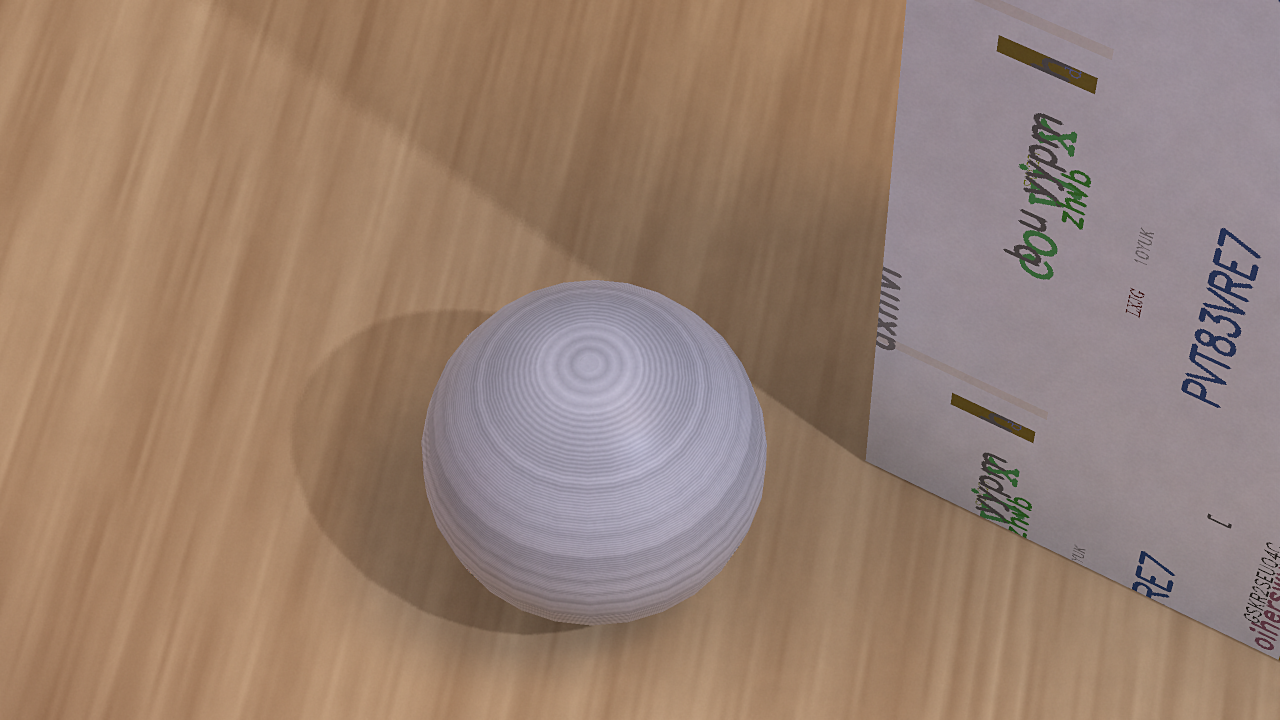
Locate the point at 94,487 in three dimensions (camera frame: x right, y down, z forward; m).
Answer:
(-0.095, 0.022, 0.569)

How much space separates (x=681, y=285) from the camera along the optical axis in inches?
23.18

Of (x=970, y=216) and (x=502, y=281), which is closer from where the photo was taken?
(x=970, y=216)

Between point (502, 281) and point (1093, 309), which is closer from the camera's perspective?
point (1093, 309)

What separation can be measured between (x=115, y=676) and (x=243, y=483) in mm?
42

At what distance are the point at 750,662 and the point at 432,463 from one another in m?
0.066

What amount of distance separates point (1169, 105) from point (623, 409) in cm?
10.9

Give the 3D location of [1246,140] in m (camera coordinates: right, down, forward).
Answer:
(0.082, -0.030, 0.441)

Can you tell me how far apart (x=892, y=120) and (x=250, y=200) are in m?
0.120

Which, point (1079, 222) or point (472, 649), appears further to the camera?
point (472, 649)

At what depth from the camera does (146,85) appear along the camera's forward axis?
24.16 inches

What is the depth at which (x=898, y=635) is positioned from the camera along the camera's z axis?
1.810 ft

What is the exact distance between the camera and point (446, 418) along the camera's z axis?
0.524 m

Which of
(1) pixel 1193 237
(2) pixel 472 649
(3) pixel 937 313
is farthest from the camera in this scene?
(2) pixel 472 649

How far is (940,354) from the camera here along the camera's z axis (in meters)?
0.527

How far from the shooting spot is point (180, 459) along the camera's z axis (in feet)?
1.876

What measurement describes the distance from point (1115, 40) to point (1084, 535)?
13.2 cm

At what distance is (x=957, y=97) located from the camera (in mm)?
469

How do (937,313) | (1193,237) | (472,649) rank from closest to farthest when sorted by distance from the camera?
(1193,237) → (937,313) → (472,649)

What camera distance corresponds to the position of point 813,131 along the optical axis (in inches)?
23.85

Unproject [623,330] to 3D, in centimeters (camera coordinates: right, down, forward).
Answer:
(-0.3, -0.5, 51.9)

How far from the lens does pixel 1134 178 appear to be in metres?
0.462
